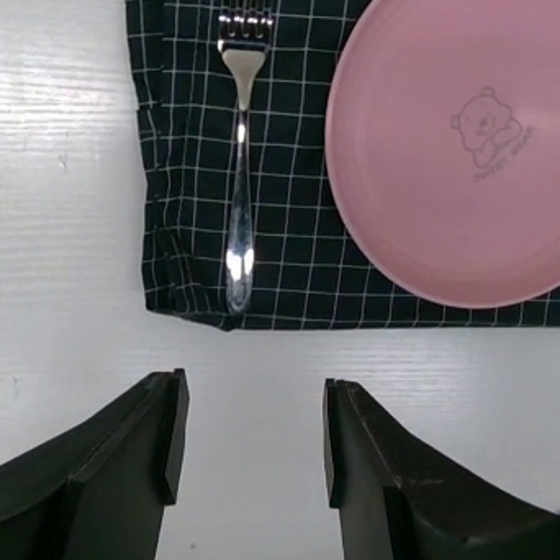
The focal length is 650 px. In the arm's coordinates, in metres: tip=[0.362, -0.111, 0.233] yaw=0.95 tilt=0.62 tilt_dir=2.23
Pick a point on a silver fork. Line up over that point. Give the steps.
Silver fork: at (246, 17)
Going straight down, the gripper lands at: (186, 239)
Error right in the picture ≈ 0.032 m
Error up in the picture ≈ 0.111 m
Picture right, in the arm's axes = (cos(yaw), sin(yaw)) = (cos(0.95), sin(0.95)) = (0.582, 0.813)
Picture up, in the arm's axes = (-sin(yaw), cos(yaw)) = (-0.813, 0.582)
Move = error right × picture right + error up × picture up = 0.032 × (0.582, 0.813) + 0.111 × (-0.813, 0.582) = (-0.072, 0.091) m
Goal = tip + move = (0.362, -0.111) + (-0.072, 0.091) = (0.290, -0.020) m
Distance to move = √((-0.072)² + 0.091²) = 0.116 m
Already lined up (within 0.02 m)? 0.116 ≥ 0.02, so no
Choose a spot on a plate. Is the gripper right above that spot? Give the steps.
Plate: at (500, 107)
Going straight down, the gripper lands at: (186, 239)
Error right in the picture ≈ 0.177 m
Error up in the picture ≈ 0.071 m
Picture right, in the arm's axes = (cos(yaw), sin(yaw)) = (cos(0.95), sin(0.95)) = (0.582, 0.813)
Picture up, in the arm's axes = (-sin(yaw), cos(yaw)) = (-0.813, 0.582)
Move = error right × picture right + error up × picture up = 0.177 × (0.582, 0.813) + 0.071 × (-0.813, 0.582) = (0.045, 0.185) m
Goal = tip + move = (0.362, -0.111) + (0.045, 0.185) = (0.407, 0.074) m
Distance to move = √(0.045² + 0.185²) = 0.190 m
Lined up (within 0.02 m)? 0.190 ≥ 0.02, so no
